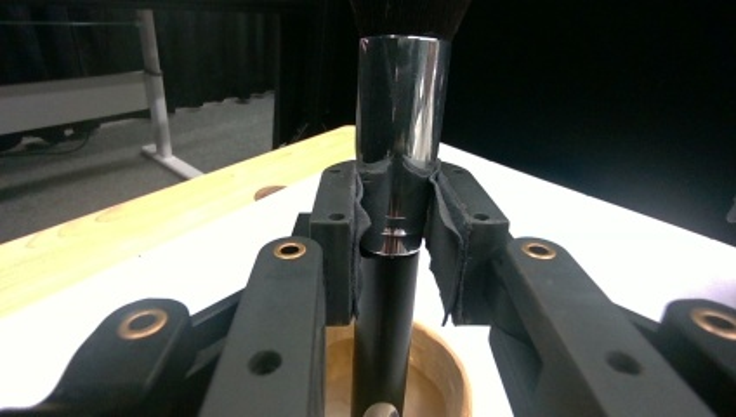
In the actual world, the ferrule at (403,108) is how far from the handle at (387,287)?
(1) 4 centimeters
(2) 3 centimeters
(1)
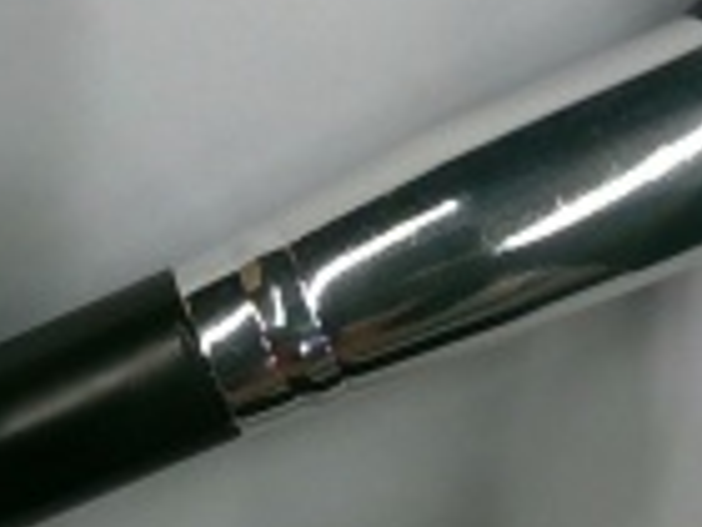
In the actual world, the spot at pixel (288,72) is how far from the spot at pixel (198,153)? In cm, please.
1 centimeter
